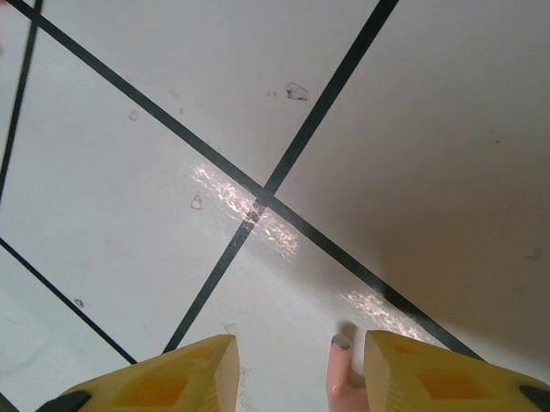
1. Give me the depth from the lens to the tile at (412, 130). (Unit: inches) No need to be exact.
4 in
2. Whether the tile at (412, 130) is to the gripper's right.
yes
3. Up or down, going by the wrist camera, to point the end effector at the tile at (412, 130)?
up
